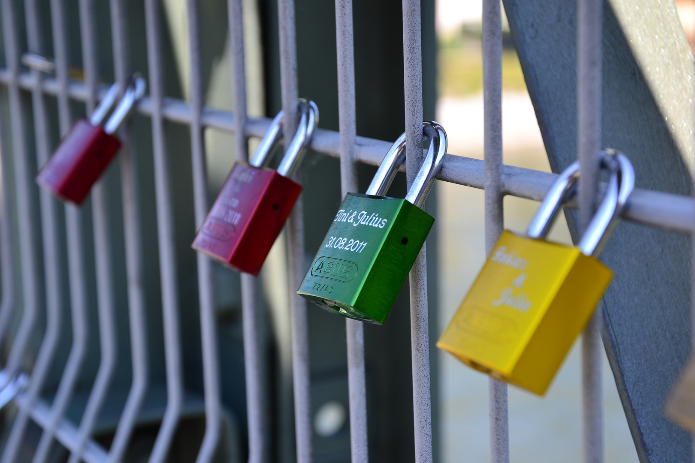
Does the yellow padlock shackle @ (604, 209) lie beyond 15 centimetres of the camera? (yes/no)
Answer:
yes
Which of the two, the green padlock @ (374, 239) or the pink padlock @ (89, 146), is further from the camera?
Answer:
the pink padlock
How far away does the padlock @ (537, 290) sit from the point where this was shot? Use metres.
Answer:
roughly 0.30 metres
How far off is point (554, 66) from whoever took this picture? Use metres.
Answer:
roughly 0.36 metres
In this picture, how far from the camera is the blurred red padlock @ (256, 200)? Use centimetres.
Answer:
roughly 41 centimetres
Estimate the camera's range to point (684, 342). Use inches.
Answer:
roughly 14 inches
